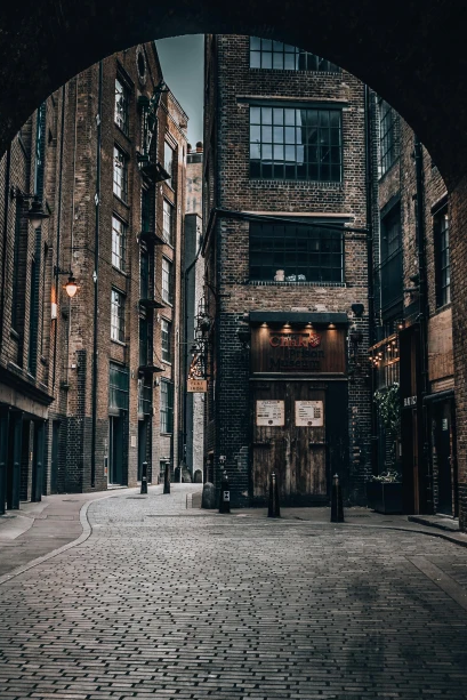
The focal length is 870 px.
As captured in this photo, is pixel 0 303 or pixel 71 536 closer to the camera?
pixel 71 536

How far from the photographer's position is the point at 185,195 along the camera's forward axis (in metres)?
52.7

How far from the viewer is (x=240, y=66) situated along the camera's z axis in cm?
2247

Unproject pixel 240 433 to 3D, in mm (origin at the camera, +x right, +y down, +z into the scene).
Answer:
(167, 2026, 21100)

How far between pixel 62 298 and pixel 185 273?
15.4m

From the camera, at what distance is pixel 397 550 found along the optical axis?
1164 centimetres

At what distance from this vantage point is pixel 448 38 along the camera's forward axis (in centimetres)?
1108

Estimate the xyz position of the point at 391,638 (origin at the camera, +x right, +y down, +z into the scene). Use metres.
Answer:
(1.13, 2.08, 6.27)

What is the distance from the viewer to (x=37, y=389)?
20081mm

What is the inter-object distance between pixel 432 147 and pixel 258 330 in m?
9.17

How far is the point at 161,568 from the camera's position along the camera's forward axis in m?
9.97

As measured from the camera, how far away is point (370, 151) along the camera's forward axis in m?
22.5

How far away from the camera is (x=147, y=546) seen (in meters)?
12.4

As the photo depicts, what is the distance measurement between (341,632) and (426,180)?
12028 millimetres

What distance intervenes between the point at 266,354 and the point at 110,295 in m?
14.7

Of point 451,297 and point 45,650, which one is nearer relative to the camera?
point 45,650

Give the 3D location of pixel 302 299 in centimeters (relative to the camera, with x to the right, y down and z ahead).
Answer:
(173, -127, 2180)

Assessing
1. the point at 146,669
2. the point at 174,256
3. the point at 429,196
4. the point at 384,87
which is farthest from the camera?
the point at 174,256

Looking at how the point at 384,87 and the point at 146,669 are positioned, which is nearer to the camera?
the point at 146,669

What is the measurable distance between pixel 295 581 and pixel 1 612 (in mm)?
2999

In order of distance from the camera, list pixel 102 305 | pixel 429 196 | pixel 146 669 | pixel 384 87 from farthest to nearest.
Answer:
pixel 102 305 → pixel 429 196 → pixel 384 87 → pixel 146 669

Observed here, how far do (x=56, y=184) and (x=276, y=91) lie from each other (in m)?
8.99

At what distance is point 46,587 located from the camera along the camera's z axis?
8.54 metres
